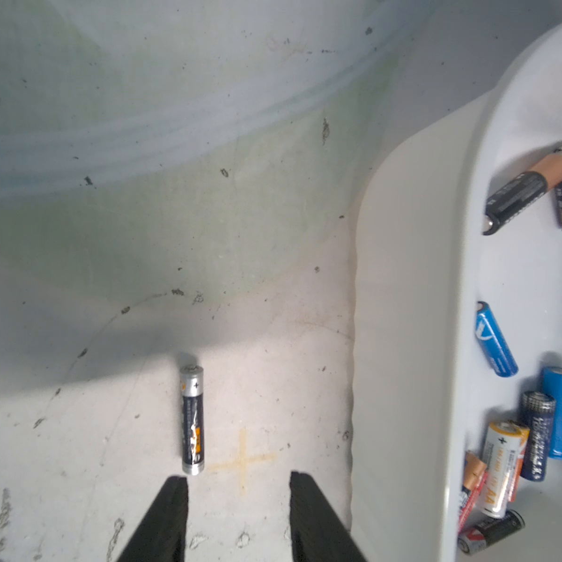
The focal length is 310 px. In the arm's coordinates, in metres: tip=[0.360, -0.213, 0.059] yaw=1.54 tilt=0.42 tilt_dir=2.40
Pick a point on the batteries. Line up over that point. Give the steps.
Batteries: at (514, 446)
Spot straight below the gripper: (211, 402)
Offset right in the picture ≈ 0.161 m
Offset up in the picture ≈ -0.037 m
Picture right, in the arm's axes = (cos(yaw), sin(yaw)) = (cos(1.54), sin(1.54)) = (0.031, 1.000)
Picture up, in the arm's axes = (-sin(yaw), cos(yaw)) = (-1.000, 0.031)
Move = offset right · picture right + offset up · picture up = 0.161 · (0.031, 1.000) + (-0.037) · (-1.000, 0.031) = (0.042, 0.160) m
Goal = tip + move = (0.360, -0.213) + (0.042, 0.160) = (0.402, -0.053) m
Length of the move = √(0.042² + 0.160²) = 0.165 m
Lined up before the move (within 0.02 m)? 0.165 ≥ 0.02, so no
